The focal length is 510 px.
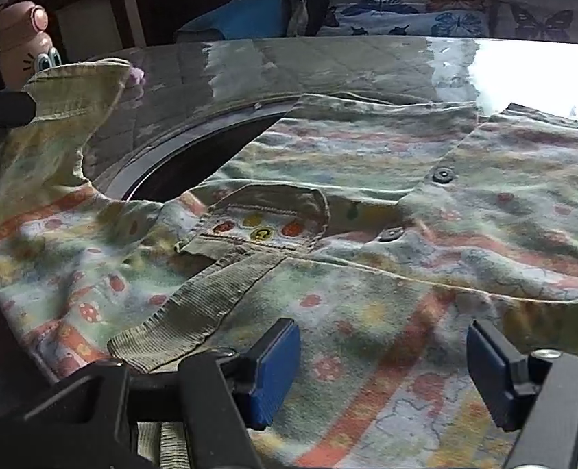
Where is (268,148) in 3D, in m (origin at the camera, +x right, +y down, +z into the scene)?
(-0.017, -0.066, 0.392)

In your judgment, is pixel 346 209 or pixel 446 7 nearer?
pixel 346 209

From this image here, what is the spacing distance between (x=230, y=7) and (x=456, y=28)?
2.491ft

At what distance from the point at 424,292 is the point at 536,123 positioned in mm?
199

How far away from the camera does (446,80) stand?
1.452 ft

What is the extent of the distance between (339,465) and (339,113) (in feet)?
1.033

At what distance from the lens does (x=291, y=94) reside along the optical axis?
47.6 centimetres

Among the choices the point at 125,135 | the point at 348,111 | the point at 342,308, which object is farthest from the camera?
the point at 125,135

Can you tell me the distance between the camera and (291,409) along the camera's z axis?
18.0cm

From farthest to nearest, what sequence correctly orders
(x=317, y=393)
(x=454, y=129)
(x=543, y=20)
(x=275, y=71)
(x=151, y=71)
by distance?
(x=543, y=20)
(x=151, y=71)
(x=275, y=71)
(x=454, y=129)
(x=317, y=393)

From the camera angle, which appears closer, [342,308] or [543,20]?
[342,308]

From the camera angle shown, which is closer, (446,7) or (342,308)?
(342,308)

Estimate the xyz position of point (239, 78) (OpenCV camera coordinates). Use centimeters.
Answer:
(-5.8, -17.1, 54.6)

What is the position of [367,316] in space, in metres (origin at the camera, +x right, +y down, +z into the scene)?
(0.032, 0.034, 0.208)

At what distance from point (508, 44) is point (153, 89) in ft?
1.370

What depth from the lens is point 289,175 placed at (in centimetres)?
35.2

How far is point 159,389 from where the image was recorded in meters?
0.090

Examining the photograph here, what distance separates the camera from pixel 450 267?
0.234 m

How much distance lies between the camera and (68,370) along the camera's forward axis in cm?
22.2

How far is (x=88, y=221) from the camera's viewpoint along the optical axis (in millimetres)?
323

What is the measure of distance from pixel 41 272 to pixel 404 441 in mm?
238

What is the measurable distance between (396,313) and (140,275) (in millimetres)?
152

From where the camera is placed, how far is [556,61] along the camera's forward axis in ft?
1.464
